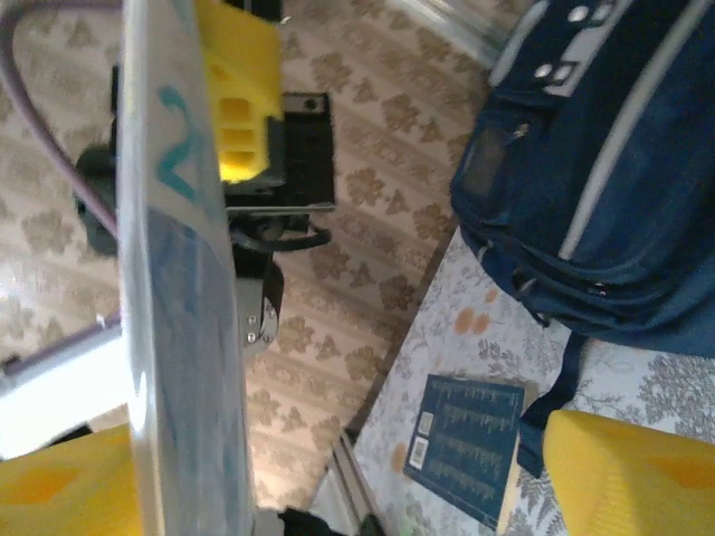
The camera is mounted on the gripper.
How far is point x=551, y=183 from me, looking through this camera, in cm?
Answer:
It's 36.7 cm away.
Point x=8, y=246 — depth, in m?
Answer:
I'd estimate 0.633 m.
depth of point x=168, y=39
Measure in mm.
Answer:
It's roughly 87 mm from the lens.
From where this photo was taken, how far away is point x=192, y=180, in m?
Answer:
Its depth is about 0.086 m.
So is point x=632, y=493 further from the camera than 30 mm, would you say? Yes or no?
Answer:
yes
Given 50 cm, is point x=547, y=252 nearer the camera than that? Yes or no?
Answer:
yes
